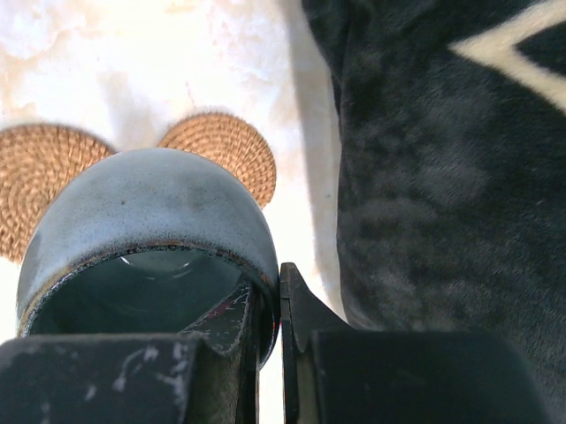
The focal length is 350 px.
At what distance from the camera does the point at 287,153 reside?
0.950ft

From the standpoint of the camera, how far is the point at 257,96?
266 millimetres

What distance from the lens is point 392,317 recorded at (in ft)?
0.84

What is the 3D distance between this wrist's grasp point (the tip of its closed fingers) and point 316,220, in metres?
0.18

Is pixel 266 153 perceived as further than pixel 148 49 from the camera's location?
Yes

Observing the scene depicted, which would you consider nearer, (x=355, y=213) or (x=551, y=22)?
(x=551, y=22)

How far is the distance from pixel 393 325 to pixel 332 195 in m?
0.12

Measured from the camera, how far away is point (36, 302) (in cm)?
9.5

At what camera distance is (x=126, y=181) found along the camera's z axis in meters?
0.11

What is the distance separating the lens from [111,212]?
0.10m

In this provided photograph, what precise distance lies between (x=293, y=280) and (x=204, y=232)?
32mm

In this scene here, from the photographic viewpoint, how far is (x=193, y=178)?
116 mm

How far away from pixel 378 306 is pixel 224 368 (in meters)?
0.25

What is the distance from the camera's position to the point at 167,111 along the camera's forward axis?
0.25 m

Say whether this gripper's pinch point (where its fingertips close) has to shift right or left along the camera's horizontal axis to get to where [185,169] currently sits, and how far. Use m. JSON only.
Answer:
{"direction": "left", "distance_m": 0.029}

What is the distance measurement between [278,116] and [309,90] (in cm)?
3.2

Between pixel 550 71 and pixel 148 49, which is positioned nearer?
pixel 550 71

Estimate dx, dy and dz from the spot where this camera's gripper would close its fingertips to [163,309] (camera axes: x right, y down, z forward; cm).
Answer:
(-5.3, 2.5, 1.5)

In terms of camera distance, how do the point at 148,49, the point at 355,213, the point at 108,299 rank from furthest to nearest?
the point at 355,213
the point at 148,49
the point at 108,299

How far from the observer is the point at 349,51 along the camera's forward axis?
0.21 m

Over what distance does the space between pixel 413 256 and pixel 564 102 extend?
0.11 meters

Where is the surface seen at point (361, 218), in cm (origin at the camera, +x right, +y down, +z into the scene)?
(6.0, 0.3, 26.4)

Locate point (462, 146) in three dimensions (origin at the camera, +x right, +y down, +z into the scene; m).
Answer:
(0.085, -0.033, 0.163)

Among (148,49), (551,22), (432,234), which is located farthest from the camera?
(148,49)

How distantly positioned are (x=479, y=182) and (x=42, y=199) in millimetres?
271

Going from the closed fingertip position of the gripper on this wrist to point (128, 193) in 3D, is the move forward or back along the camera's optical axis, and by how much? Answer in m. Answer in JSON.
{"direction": "back", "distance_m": 0.046}

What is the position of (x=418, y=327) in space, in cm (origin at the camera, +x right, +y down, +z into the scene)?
(9.2, 7.6, 23.2)
